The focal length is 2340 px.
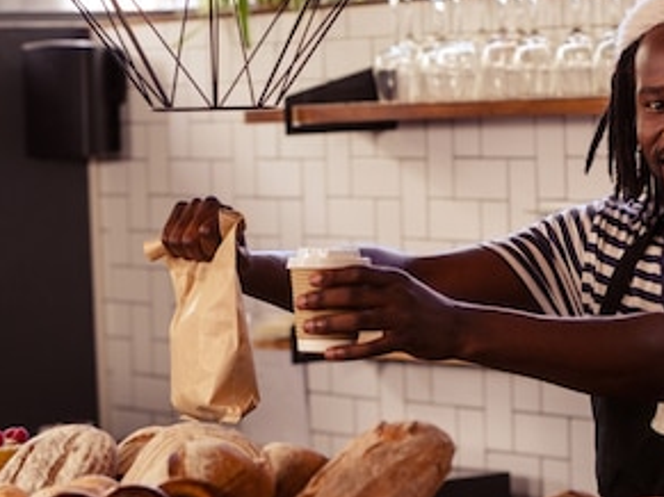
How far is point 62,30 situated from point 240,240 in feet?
11.1

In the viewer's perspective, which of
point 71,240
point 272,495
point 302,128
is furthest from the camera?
point 71,240

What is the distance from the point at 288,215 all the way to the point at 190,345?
2982 mm

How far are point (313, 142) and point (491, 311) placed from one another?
10.4ft

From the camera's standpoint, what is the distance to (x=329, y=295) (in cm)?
261

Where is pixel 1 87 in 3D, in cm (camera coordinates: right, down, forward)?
(-89, -43, 633)

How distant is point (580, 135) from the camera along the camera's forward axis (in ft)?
17.2

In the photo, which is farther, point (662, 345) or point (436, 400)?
point (436, 400)

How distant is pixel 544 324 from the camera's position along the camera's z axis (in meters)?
2.79

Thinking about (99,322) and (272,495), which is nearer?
(272,495)

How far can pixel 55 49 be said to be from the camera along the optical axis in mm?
6253

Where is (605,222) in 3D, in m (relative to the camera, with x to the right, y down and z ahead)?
(0.39, -0.04, 3.35)

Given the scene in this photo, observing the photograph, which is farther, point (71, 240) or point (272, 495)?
point (71, 240)

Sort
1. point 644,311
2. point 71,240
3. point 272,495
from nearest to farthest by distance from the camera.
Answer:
point 272,495, point 644,311, point 71,240

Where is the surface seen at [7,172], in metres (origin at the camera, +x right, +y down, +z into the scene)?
(-0.87, -0.21, 6.34)

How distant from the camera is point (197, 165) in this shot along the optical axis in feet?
20.5

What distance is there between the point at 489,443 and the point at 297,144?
96 centimetres

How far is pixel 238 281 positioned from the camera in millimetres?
3050

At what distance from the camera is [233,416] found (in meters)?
2.98

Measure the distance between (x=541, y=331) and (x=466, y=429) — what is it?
283cm

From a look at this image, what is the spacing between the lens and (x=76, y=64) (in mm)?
6200

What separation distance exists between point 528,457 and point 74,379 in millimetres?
1613

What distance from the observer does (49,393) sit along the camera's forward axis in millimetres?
6457
